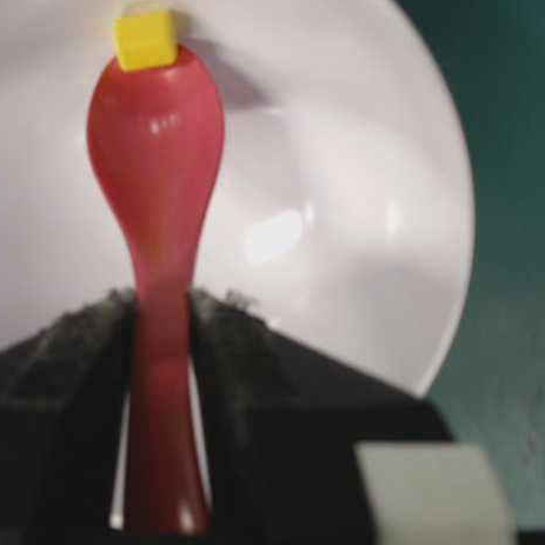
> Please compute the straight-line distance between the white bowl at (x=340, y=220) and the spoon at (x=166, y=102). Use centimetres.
6.7
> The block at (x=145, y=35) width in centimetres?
1.5
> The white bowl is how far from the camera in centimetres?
21.9
